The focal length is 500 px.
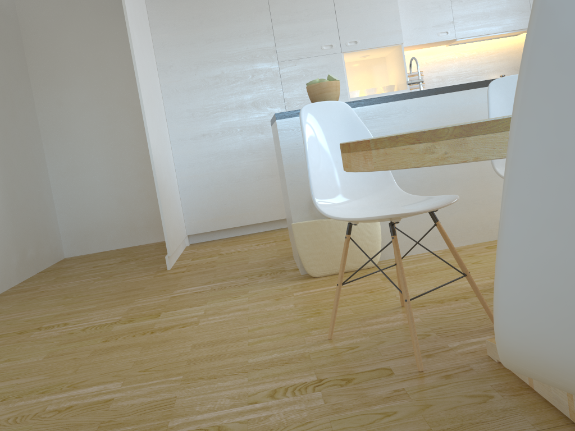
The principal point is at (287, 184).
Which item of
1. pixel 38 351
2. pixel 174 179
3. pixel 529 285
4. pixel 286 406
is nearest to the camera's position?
pixel 529 285

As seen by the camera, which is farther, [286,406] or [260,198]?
[260,198]

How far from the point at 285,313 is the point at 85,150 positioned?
143 inches

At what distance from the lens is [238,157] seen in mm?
4619

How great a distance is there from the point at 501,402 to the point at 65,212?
188 inches

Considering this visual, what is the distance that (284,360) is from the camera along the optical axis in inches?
69.0

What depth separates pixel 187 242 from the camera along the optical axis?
463 cm

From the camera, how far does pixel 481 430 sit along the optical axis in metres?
1.18

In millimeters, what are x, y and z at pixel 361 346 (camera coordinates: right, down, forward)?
(265, 578, 1767)

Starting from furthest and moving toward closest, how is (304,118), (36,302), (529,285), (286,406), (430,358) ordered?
(36,302), (304,118), (430,358), (286,406), (529,285)

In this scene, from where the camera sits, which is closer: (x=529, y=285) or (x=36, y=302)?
(x=529, y=285)

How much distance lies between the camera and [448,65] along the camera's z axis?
533 cm

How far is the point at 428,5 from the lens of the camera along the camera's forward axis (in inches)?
192

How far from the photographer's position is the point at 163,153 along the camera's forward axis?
13.4 feet

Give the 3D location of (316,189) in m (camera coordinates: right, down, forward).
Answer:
(0.11, 0.02, 1.83)

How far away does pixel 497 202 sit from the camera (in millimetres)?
2966

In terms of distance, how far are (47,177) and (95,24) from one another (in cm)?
162

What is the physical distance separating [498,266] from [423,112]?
8.54ft

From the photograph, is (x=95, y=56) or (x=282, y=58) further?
(x=95, y=56)

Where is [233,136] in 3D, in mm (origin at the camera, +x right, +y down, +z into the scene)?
(-502, -446, 4607)

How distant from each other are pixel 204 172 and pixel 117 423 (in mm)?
3222

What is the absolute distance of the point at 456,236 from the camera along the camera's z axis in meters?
2.96

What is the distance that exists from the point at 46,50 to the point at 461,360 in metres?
4.95
